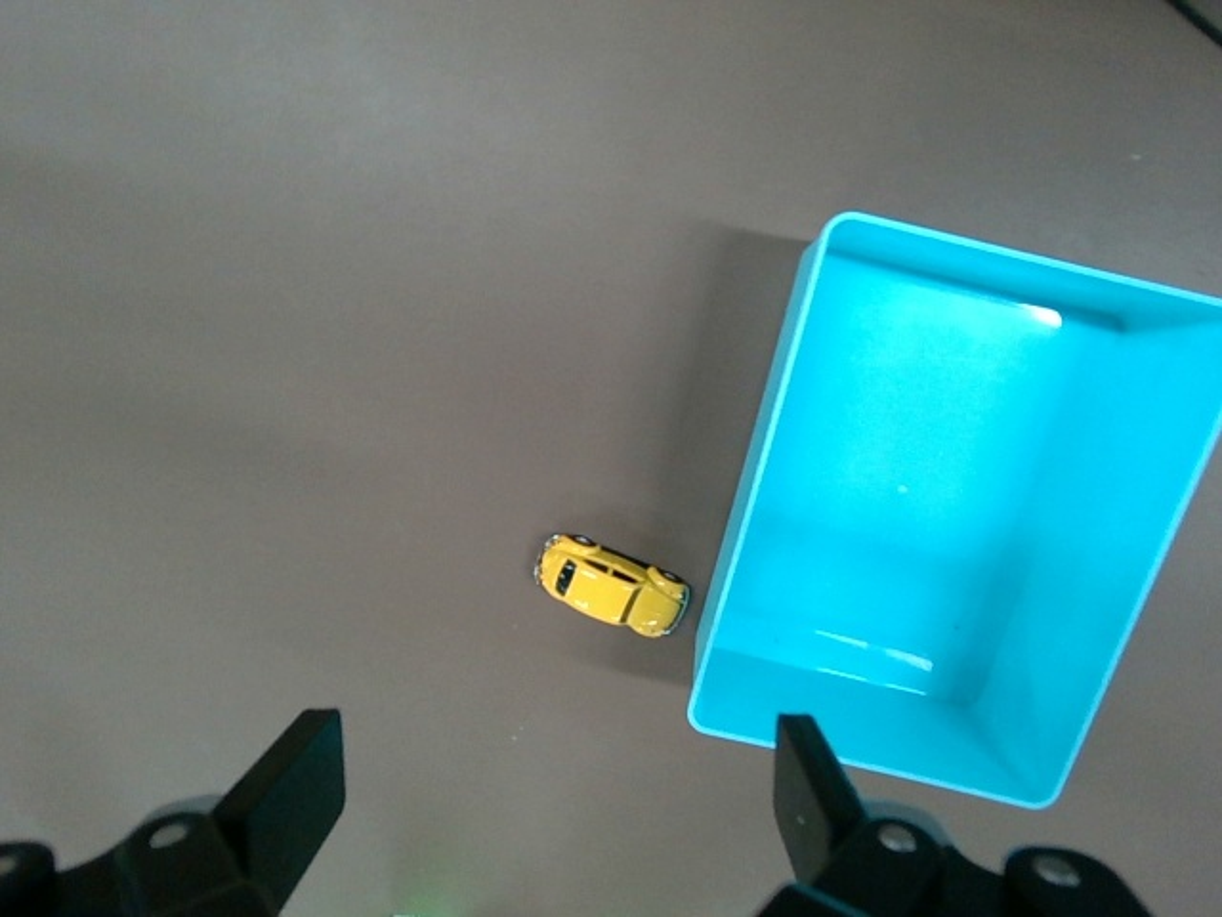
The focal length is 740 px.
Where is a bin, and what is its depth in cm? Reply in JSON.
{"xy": [755, 488], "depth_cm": 42.3}
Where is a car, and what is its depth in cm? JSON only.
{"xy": [611, 587], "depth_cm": 51.8}
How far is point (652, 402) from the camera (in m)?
0.519
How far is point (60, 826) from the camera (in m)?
0.634
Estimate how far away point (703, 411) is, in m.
0.518
